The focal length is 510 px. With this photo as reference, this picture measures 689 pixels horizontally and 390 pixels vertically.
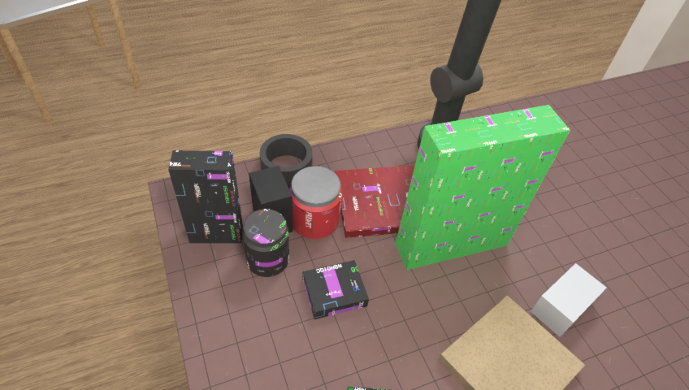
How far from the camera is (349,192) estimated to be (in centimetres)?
94.2

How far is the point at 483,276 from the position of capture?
2.852 feet

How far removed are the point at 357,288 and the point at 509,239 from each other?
0.29 metres

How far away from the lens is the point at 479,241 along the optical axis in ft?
2.85

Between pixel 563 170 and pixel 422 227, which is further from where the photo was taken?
pixel 563 170

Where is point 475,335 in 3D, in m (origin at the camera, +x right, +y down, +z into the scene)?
(0.197, 0.212, 0.772)

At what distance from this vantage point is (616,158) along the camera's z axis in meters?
1.08

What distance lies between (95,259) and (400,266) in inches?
48.81

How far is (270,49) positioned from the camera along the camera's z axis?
2515 millimetres

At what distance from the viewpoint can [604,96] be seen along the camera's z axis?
3.979 feet

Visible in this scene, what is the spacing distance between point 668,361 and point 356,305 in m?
0.49

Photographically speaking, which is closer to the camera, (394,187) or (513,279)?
(513,279)

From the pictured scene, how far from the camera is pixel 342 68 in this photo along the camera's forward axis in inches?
96.57

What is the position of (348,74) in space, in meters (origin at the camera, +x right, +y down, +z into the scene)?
(0.021, -0.570, 2.428)

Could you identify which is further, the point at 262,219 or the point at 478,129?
the point at 262,219

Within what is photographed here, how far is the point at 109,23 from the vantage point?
2565 mm

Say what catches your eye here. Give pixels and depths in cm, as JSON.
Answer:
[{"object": "jar", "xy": [266, 242], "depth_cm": 76.6}, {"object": "block", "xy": [567, 299], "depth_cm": 79.2}, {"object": "box", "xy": [509, 353], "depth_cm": 75.7}]

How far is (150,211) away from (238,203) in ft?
3.70
